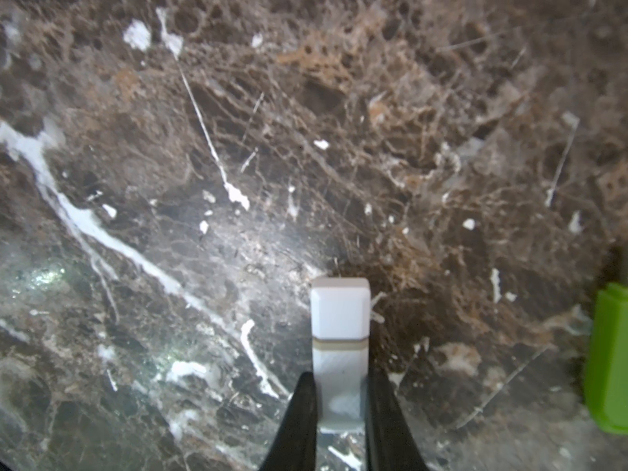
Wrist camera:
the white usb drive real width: 2 cm.
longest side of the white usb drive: 5 cm.
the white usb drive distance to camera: 8 cm.
